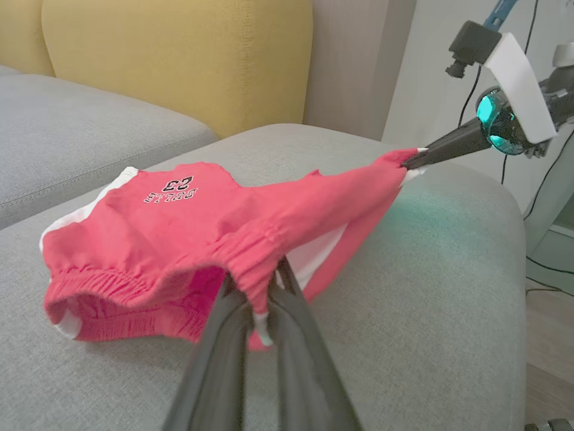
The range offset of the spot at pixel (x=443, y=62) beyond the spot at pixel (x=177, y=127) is 21.9 cm.
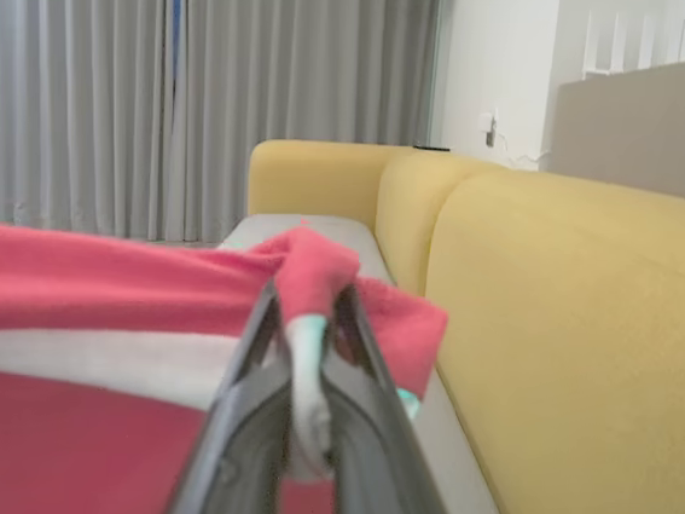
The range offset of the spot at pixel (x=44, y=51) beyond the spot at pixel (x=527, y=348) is 251.5 cm.
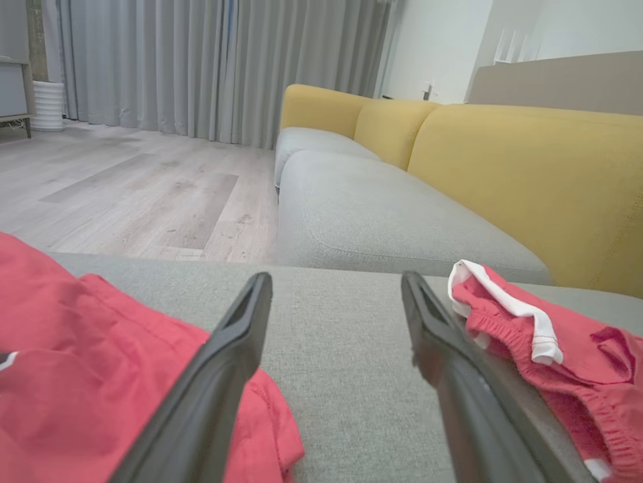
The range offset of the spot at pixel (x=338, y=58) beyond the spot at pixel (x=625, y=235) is 263.6 cm.
